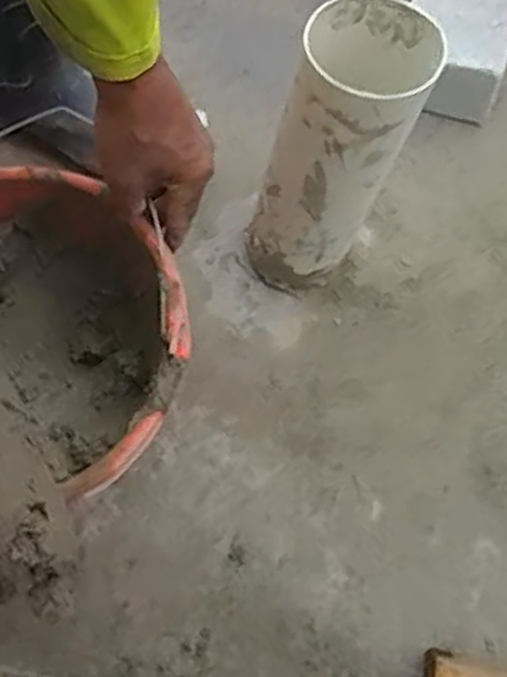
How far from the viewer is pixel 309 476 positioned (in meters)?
0.669

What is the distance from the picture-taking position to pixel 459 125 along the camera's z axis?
0.829 metres

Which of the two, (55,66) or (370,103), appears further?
(55,66)

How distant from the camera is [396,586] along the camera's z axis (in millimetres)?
646

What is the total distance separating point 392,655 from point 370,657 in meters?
0.016

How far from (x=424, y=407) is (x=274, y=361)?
0.128m

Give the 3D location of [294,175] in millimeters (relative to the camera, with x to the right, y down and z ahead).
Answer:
(29, -120, 595)

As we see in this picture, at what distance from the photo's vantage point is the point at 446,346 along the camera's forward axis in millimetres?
724

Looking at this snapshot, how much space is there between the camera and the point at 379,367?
0.711m

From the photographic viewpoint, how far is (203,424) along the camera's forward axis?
673mm

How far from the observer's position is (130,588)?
0.619m

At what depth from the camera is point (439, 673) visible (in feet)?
1.954

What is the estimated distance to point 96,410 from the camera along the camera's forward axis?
0.586 m

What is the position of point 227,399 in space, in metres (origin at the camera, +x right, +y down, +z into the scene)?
(-0.024, 0.050, 0.688)

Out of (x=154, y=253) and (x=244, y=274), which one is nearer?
(x=154, y=253)

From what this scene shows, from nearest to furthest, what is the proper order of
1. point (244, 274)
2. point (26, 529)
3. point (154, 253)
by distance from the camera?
point (26, 529) → point (154, 253) → point (244, 274)

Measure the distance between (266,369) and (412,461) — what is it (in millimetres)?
139

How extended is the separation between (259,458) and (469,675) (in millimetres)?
210

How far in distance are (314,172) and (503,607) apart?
1.174 feet

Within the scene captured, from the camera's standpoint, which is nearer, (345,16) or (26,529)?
(26,529)

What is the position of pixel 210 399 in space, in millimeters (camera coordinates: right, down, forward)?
(-38, 50, 685)

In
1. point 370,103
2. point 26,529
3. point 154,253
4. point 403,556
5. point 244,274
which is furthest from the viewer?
point 244,274

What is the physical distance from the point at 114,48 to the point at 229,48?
0.488 meters
